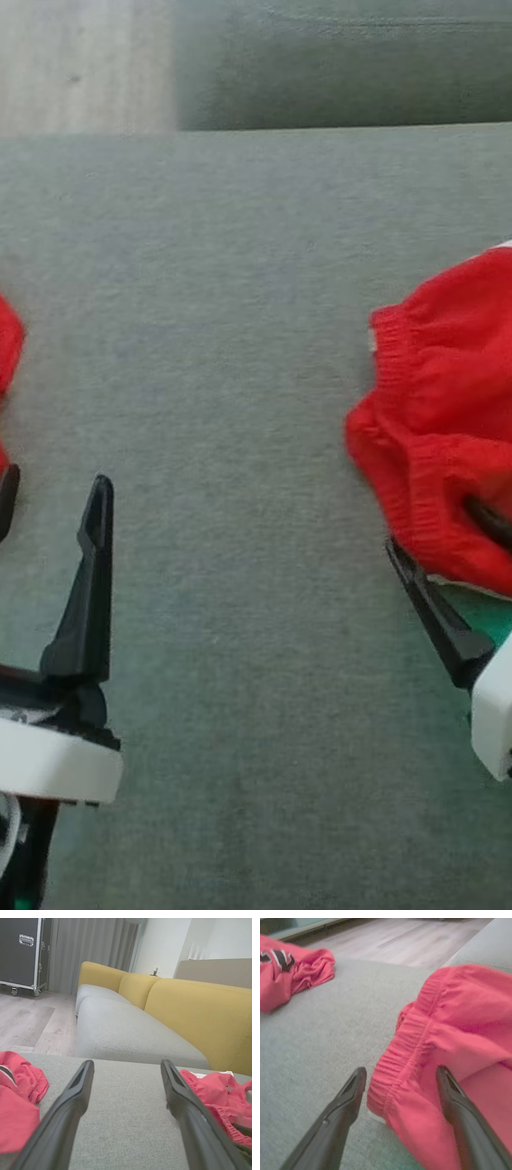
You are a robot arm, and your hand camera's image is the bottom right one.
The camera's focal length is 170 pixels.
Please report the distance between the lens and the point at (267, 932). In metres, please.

1.747

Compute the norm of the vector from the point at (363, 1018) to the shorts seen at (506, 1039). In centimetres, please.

15.1

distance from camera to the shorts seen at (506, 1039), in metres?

0.121

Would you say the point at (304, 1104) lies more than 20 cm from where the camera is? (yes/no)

No

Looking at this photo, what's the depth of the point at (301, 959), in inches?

13.4

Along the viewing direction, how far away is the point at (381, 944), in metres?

1.709

